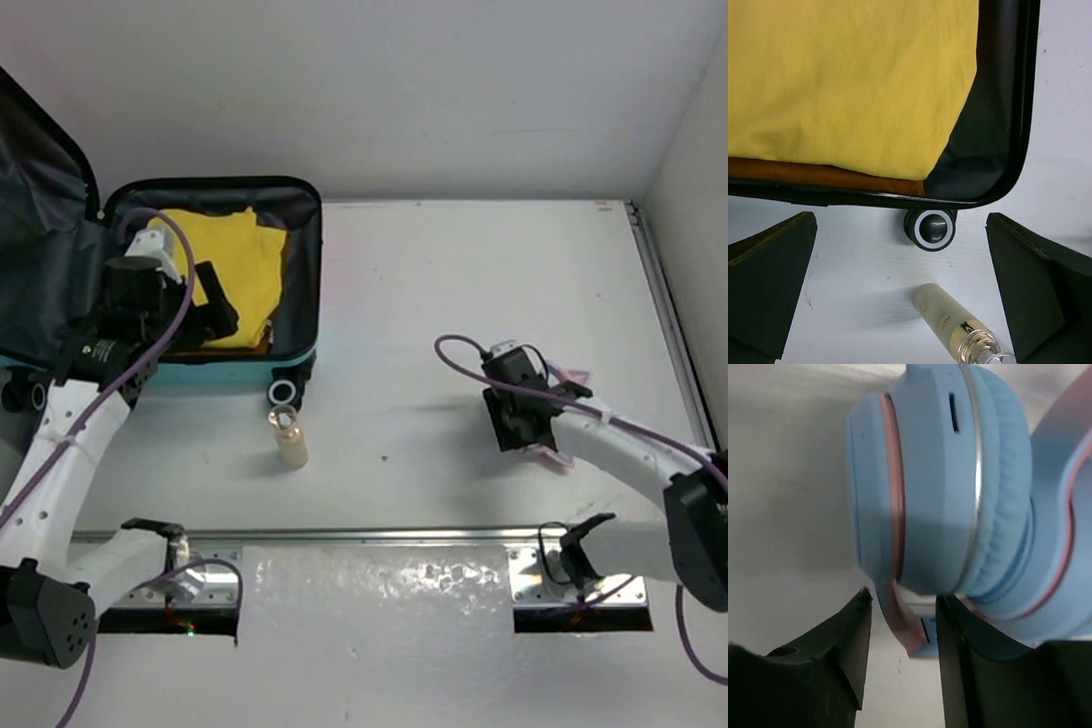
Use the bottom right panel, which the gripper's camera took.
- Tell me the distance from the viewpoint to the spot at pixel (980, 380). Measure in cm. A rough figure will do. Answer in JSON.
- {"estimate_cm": 8}
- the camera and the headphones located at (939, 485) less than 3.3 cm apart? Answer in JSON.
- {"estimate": false}
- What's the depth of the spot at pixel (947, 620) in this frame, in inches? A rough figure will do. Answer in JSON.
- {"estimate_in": 4}
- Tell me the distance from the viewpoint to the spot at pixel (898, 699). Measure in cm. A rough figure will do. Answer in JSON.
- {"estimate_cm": 21}
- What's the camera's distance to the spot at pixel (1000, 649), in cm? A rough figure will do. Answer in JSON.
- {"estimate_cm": 7}
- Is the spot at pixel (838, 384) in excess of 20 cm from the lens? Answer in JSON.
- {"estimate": false}
